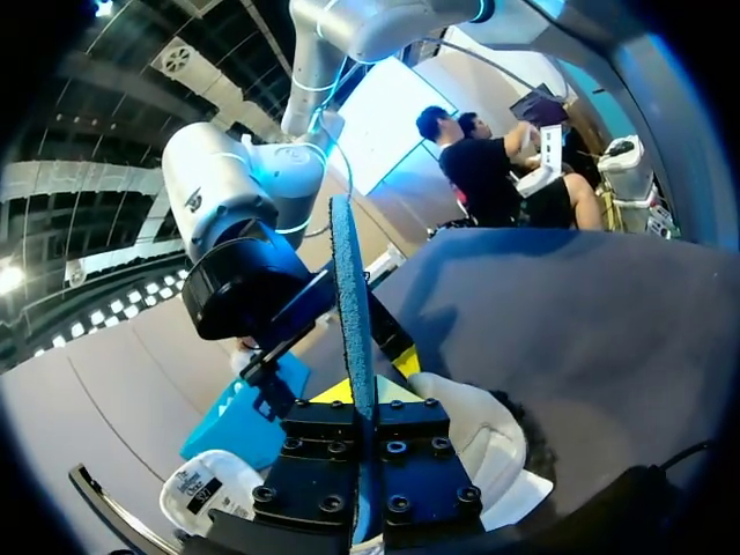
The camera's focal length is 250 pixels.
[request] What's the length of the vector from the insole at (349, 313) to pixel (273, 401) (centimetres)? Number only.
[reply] 14.2
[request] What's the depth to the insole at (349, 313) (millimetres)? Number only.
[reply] 84
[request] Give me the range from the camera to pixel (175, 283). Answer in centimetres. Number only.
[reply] 476.9
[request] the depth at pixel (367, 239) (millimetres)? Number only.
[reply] 2228
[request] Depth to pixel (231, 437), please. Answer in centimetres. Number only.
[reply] 33.8
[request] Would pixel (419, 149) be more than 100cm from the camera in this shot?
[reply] Yep
